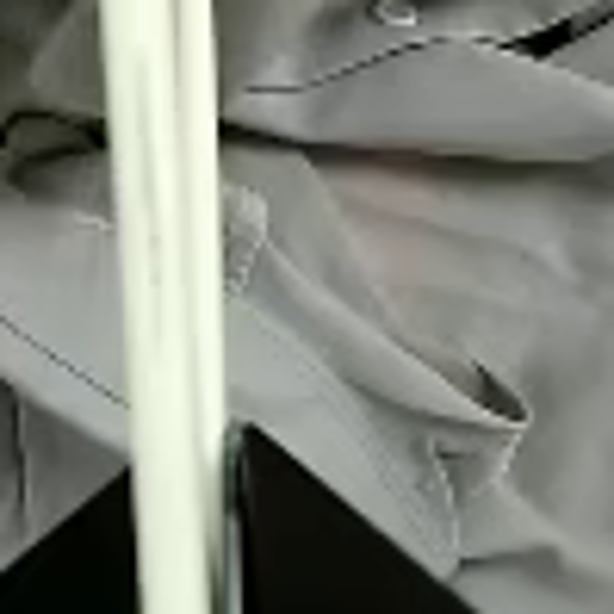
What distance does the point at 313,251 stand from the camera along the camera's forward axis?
0.364 m

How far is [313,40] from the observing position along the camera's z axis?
1.227ft

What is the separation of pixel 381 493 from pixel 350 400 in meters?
0.022

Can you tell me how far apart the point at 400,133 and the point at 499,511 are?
0.099 m

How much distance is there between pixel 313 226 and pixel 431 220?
3.5 cm

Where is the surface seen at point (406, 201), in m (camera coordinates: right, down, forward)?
(0.025, -0.027, 0.385)

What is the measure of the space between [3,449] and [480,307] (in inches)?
5.14

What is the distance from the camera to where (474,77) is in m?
0.384

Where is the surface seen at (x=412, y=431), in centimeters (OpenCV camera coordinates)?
(2.4, 2.9, 35.1)

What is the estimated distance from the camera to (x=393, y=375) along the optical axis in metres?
0.347

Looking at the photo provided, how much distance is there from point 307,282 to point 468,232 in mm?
57

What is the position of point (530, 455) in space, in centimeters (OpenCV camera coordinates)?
(5.4, 3.6, 36.8)

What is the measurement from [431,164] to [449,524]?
0.097m

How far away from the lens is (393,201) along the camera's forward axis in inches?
15.12

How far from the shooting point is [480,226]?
38.9 cm

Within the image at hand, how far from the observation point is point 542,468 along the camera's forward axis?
0.368 m

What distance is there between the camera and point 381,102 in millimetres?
381

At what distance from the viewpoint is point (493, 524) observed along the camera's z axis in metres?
0.358
